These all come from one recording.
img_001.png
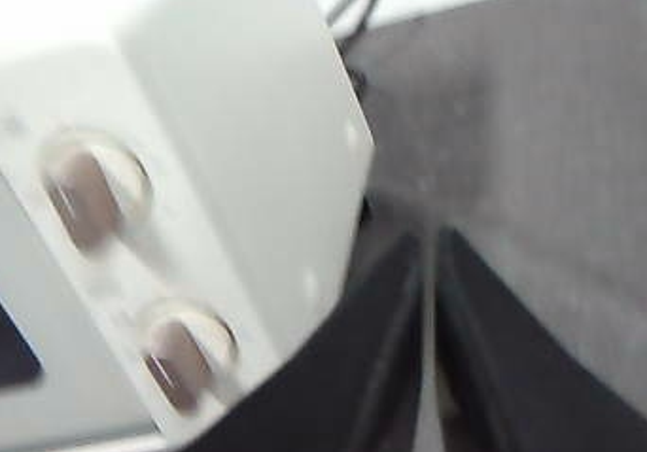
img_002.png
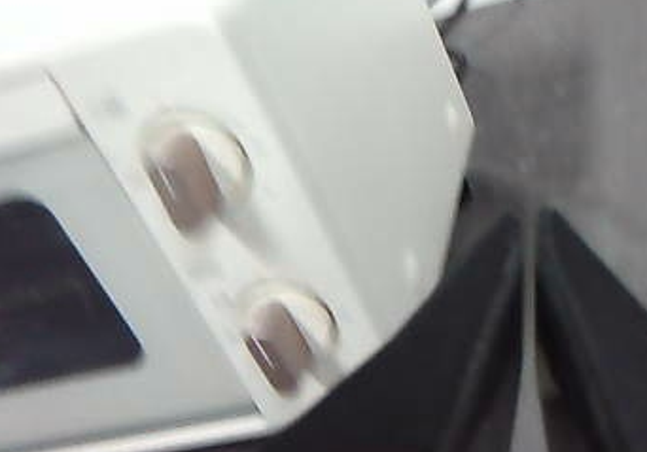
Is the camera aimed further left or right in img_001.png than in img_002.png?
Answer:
Right.
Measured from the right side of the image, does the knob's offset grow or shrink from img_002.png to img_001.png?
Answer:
Grow.
